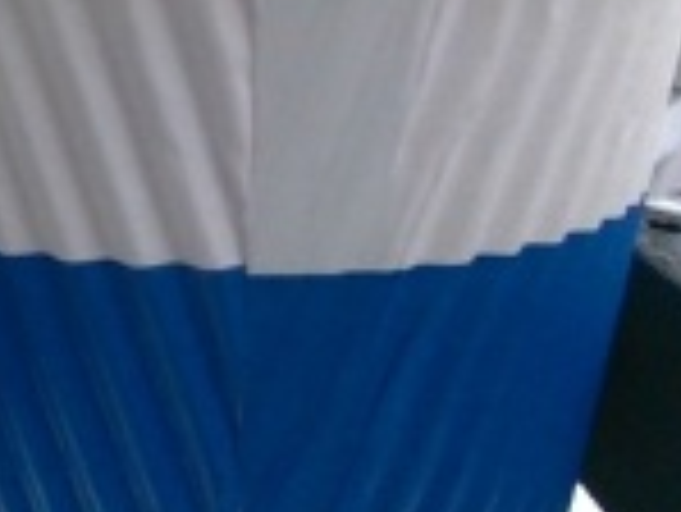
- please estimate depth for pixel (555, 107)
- Approx. 2.5 inches
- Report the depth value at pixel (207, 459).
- Approx. 2.5 inches
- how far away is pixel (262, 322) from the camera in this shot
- Approx. 2.4 inches
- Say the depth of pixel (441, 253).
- Approx. 2.5 inches
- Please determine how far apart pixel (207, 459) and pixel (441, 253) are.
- Approx. 0.8 inches
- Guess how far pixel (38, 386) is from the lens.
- Approx. 2.5 inches
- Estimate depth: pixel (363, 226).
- Approx. 2.4 inches
